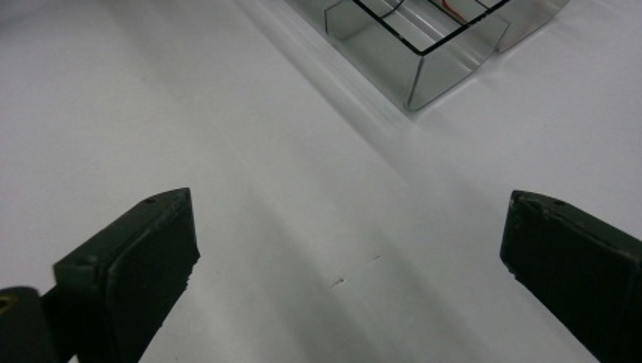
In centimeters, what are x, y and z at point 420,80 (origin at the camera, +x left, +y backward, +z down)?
(-4.2, -13.5, -4.2)

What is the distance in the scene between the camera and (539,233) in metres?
0.077

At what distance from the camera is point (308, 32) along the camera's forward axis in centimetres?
18.9

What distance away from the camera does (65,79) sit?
0.185 metres

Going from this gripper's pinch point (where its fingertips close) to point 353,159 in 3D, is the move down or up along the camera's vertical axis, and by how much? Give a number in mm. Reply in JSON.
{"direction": "up", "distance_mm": 19}

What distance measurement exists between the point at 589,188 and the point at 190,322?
0.178 meters

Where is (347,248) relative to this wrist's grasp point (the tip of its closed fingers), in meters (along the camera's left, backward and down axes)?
(-0.003, -0.025, 0.020)

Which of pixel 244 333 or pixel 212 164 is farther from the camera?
pixel 212 164

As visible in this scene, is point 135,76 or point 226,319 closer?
point 226,319

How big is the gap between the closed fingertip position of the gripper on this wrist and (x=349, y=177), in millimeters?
40

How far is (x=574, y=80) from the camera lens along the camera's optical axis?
166 mm

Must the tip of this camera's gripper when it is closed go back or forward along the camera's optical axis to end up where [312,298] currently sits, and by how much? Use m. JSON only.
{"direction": "forward", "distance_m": 0.018}

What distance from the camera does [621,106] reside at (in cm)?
15.8

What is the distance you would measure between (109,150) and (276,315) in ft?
0.385

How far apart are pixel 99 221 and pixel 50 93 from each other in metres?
0.090

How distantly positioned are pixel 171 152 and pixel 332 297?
10.4cm

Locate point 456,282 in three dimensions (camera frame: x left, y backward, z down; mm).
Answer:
(-54, -130, 40)

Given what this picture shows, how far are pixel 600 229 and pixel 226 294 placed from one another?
0.398 feet

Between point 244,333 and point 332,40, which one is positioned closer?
point 244,333

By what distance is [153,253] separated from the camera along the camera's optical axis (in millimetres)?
69

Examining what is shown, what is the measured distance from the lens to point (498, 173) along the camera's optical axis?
0.148 metres

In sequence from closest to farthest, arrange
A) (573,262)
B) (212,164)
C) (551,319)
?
1. (573,262)
2. (551,319)
3. (212,164)

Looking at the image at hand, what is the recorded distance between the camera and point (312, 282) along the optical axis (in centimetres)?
13.3

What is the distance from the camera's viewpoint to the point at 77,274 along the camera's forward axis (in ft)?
0.180

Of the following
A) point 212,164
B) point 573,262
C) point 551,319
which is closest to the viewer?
point 573,262

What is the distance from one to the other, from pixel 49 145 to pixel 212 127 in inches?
3.35

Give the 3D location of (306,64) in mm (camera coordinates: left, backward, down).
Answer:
(7, -180, -64)
